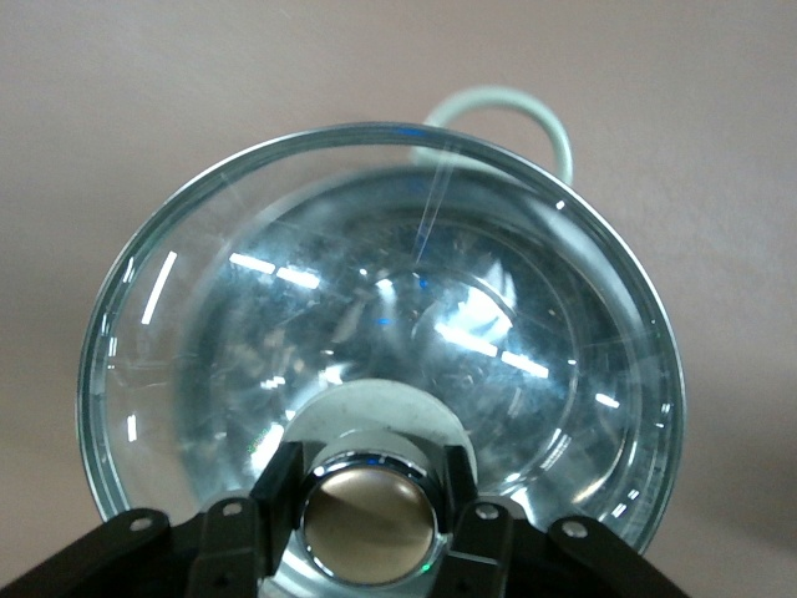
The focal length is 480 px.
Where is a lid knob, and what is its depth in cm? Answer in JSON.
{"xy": [369, 535], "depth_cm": 14.2}
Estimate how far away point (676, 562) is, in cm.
37.0
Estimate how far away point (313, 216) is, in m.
0.201
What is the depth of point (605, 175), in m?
0.323
